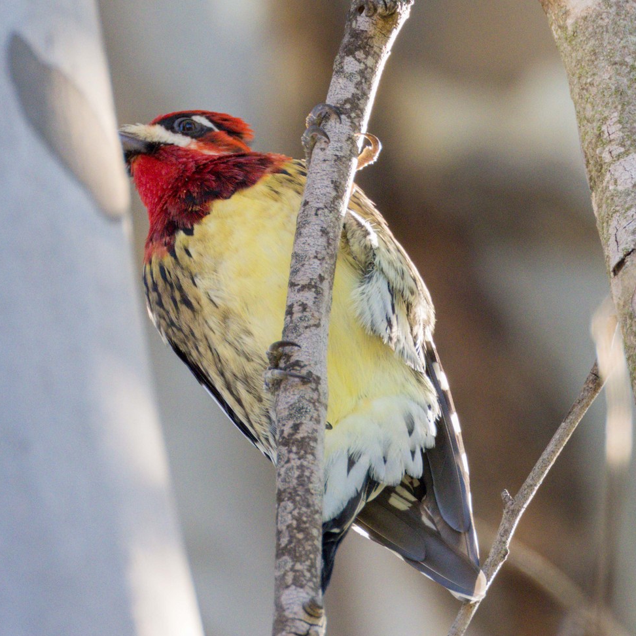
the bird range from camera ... 0.468m
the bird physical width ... 0.085m
